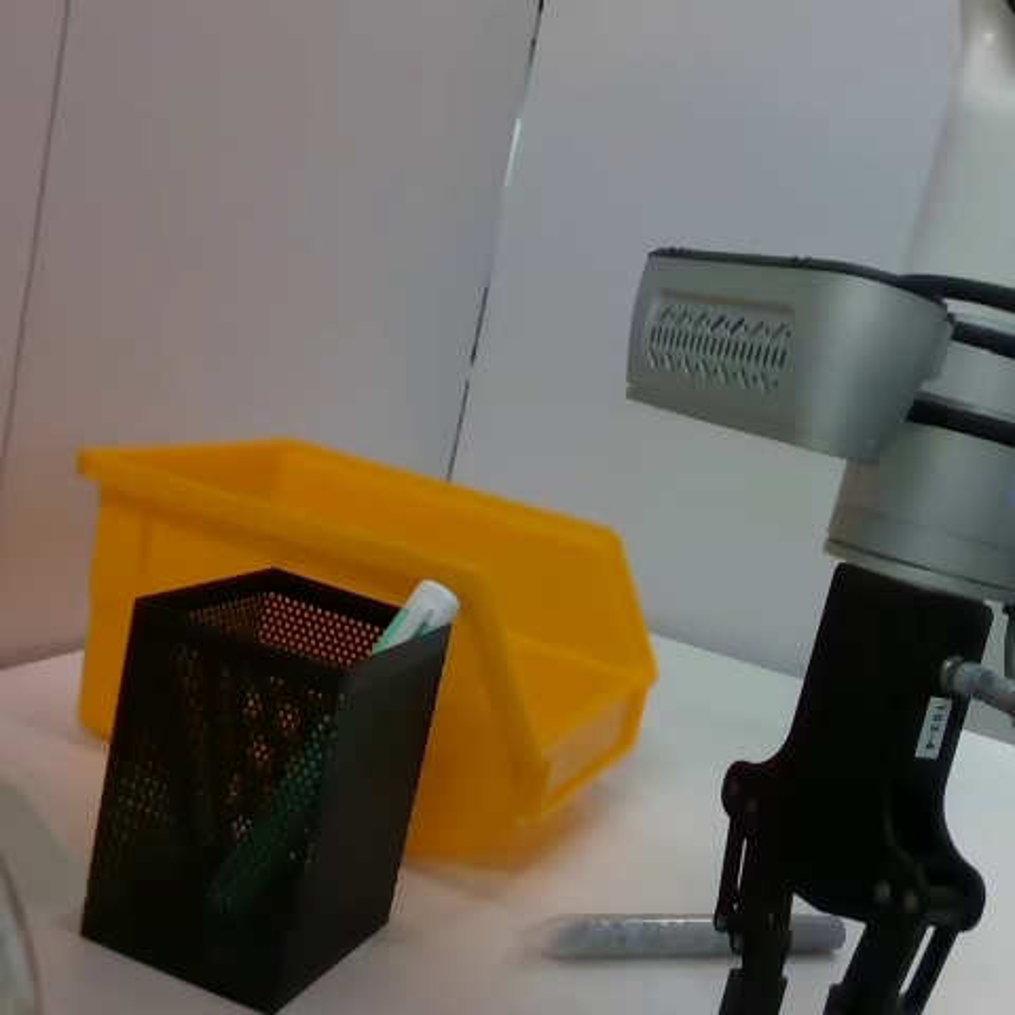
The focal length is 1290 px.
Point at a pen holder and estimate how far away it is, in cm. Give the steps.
Pixel: (254, 813)
Opposite edges: (111, 746), (411, 812)
Size in pixels = √((411 − 111)² + (812 − 746)²) = 307 px
Physical size ≈ 9.6 cm
Depth = focal length × physical size ÷ size in pixels = 1290 × 9.6 ÷ 307 = 40.3 cm
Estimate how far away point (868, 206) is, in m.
0.850
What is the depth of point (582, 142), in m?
0.894
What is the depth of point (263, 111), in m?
0.664
